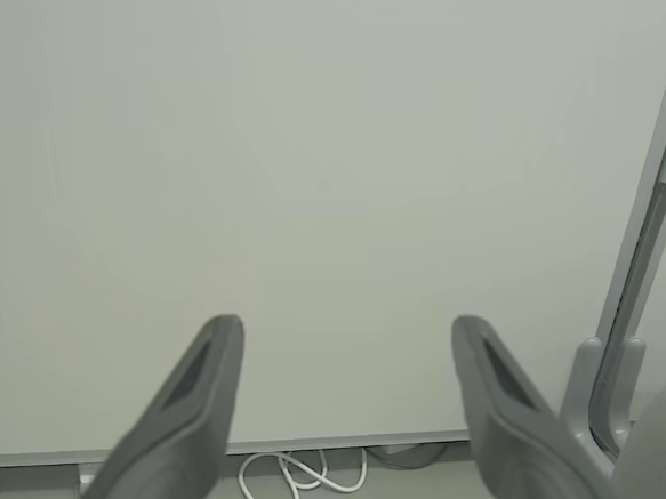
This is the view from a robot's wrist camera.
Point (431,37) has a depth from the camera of 667 mm.
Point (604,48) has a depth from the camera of 702 mm.
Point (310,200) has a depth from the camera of 709 mm.
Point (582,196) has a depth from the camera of 765 mm.
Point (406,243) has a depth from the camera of 748 mm.
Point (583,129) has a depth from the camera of 732 mm.
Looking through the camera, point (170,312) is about 729 mm away.
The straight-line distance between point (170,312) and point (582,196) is 578 mm.
